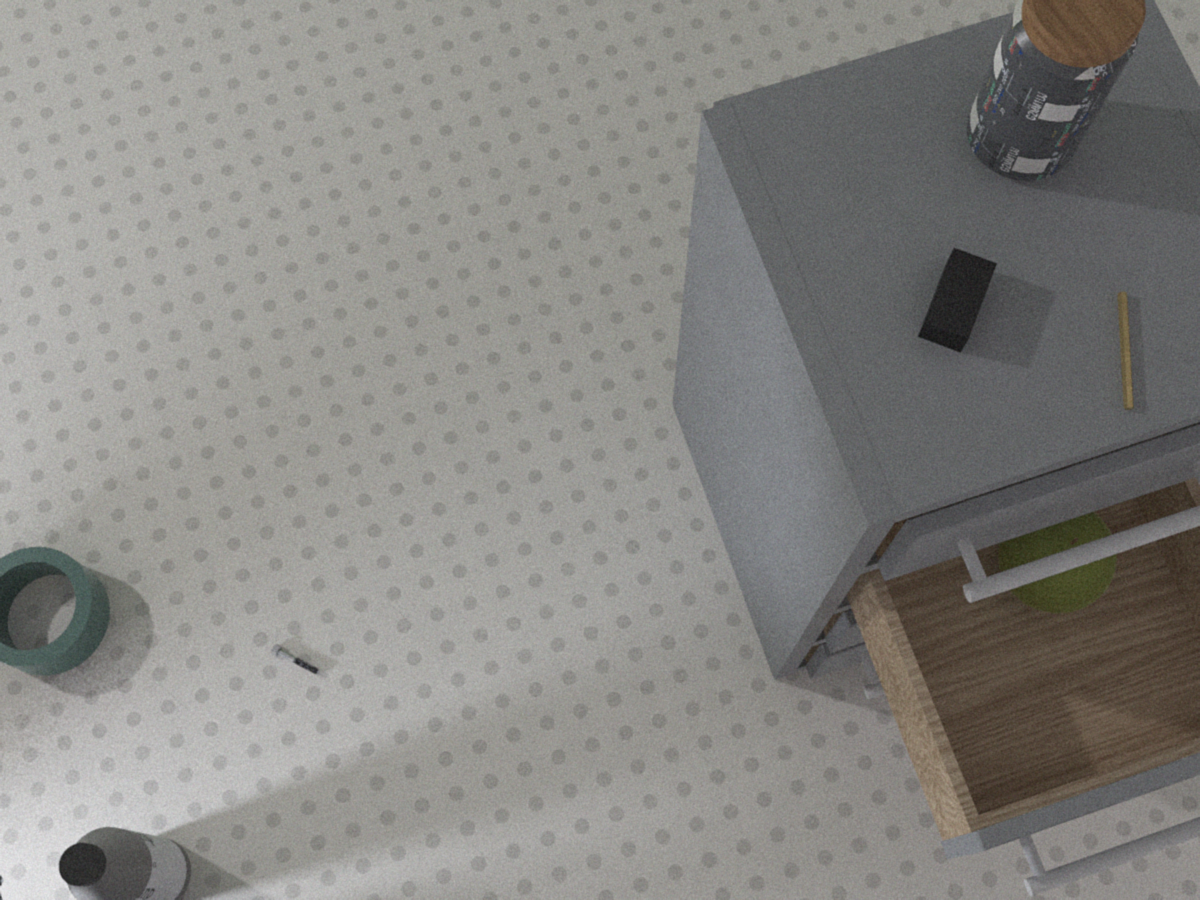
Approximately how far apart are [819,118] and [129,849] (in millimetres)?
722

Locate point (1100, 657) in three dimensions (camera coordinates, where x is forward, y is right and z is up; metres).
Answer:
(1.007, 0.340, -0.141)

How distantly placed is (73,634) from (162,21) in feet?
2.070

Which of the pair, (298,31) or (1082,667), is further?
(298,31)

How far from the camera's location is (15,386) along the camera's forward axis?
136.2 cm

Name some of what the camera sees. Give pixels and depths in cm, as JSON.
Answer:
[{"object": "bolt", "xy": [293, 659], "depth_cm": 127.3}, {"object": "block", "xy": [957, 300], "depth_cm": 80.7}]

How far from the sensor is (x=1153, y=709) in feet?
3.267

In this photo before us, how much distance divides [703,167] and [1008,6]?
2.339 feet

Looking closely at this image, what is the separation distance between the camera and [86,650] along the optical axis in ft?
4.164

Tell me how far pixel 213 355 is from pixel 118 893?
49.9 cm

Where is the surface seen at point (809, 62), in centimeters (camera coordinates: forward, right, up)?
(145.8, 20.6, 38.1)

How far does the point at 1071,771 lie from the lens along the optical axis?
3.228 ft

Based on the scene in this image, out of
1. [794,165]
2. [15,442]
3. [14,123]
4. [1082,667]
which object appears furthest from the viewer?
[14,123]

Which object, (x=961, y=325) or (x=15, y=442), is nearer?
(x=961, y=325)

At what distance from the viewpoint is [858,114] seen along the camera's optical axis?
86.6 centimetres

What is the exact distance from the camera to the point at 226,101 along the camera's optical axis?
4.765ft

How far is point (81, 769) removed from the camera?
4.112ft

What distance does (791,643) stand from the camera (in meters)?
1.131
